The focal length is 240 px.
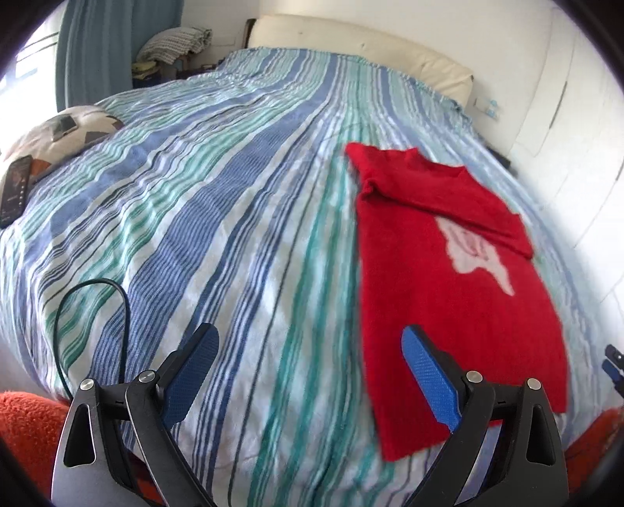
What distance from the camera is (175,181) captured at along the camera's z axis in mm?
249

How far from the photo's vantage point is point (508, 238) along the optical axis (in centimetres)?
30.7

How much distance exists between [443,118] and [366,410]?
1467mm

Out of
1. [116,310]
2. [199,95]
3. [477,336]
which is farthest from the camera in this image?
[199,95]

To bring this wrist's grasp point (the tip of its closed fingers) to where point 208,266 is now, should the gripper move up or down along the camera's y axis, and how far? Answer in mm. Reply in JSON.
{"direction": "up", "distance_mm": 29}

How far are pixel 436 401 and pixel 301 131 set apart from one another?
464mm

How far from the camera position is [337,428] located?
121mm

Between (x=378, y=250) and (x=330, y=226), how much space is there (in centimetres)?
5.4

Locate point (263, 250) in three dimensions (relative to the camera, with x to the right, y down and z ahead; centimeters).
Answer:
(-3.9, -0.7, 20.3)

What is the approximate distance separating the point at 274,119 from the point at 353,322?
45.6 centimetres

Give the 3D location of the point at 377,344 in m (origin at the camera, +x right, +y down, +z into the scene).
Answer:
(0.050, 0.063, 0.163)

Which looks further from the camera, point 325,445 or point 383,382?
point 383,382

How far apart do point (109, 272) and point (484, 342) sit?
1.131 feet

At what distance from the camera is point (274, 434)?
0.113 metres

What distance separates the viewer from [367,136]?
46.6 cm

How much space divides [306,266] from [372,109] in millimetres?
922

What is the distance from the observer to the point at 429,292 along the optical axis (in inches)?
7.96

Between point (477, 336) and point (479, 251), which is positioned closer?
point (477, 336)

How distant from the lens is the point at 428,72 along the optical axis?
3.577 ft

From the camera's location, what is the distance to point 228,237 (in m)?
0.204

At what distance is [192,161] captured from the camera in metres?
0.282

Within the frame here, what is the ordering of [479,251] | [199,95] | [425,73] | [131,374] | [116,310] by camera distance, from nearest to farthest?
[131,374]
[116,310]
[479,251]
[199,95]
[425,73]

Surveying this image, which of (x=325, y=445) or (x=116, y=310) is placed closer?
(x=325, y=445)

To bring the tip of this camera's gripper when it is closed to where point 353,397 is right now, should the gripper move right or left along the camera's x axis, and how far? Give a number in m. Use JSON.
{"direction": "right", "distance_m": 0.030}

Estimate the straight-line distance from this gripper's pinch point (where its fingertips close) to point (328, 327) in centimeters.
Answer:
4.2

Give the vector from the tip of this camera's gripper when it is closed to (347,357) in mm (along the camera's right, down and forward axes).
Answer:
(27, 33, 24)

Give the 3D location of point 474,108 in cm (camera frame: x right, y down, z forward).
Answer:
(130.7, -118.8, 128.7)
